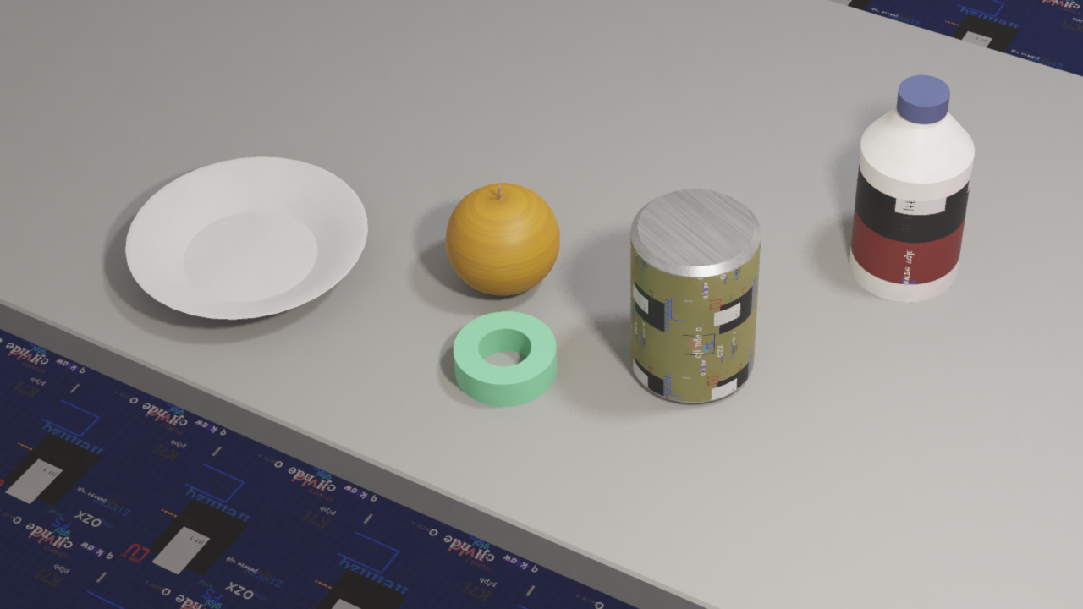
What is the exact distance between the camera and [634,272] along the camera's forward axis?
47.20 inches

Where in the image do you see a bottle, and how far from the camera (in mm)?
(911,195), 1238 mm

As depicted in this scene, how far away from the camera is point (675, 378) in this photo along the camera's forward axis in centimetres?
122.5

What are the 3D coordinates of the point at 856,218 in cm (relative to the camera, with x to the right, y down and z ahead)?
(19.3, -5.3, 128.7)

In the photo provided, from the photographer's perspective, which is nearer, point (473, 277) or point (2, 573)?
point (473, 277)

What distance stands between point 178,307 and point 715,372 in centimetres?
33.1

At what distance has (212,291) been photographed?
1.319m

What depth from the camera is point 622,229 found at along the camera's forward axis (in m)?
1.354

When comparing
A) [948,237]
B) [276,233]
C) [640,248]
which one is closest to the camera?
[640,248]

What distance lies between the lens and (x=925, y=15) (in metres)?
2.830

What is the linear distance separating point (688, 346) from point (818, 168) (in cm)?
24.1

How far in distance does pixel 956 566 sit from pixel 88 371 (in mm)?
1452

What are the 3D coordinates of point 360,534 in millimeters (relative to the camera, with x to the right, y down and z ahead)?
(-191, 242, 2208)

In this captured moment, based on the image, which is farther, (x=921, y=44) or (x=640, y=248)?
(x=921, y=44)

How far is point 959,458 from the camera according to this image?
1.205 m

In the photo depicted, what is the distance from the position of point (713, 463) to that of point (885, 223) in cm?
18.4

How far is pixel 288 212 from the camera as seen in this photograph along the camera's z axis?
136.9 centimetres

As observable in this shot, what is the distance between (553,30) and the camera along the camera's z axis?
151.1 cm

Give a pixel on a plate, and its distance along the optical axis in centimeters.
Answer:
(246, 238), 135.4 centimeters
